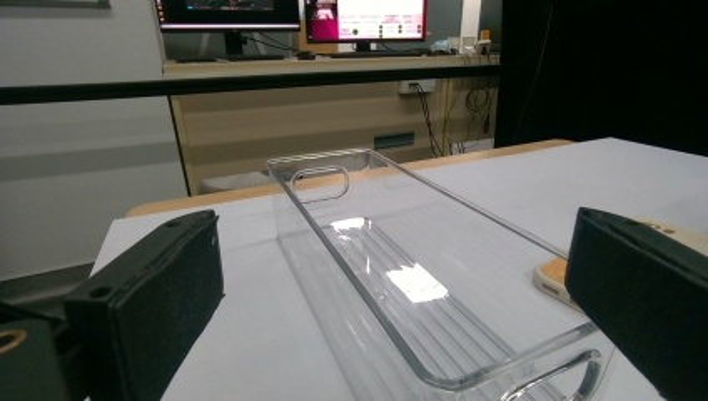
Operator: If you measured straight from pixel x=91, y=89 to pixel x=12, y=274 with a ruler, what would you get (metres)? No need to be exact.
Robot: 0.78 m
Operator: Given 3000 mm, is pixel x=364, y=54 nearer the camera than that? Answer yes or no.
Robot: yes
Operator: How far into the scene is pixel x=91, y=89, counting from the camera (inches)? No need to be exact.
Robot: 36 in
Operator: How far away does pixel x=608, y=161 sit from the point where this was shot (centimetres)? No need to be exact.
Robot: 54 cm
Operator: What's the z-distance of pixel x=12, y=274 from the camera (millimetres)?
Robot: 1212 mm
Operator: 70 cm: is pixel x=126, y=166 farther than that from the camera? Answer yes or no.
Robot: yes
